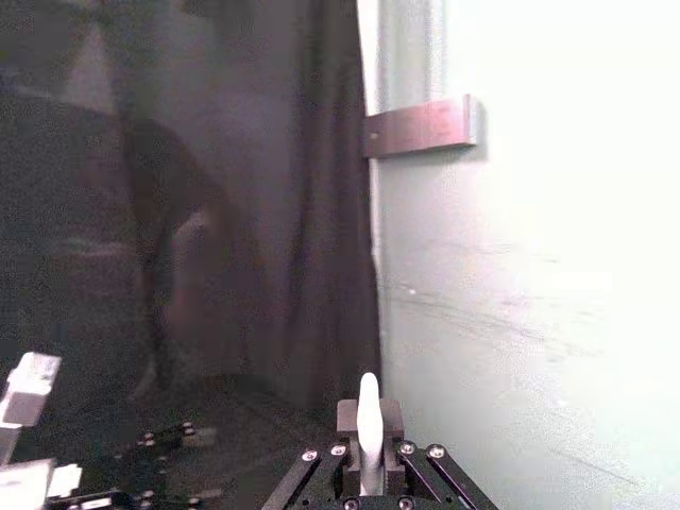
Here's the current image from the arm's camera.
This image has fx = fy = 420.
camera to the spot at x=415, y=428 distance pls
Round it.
95 centimeters
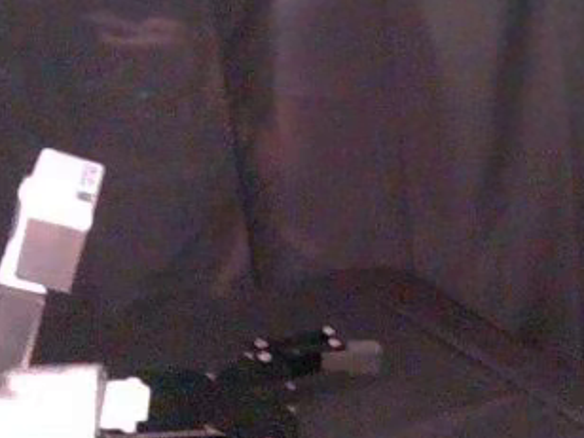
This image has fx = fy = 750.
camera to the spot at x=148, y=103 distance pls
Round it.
76 centimeters
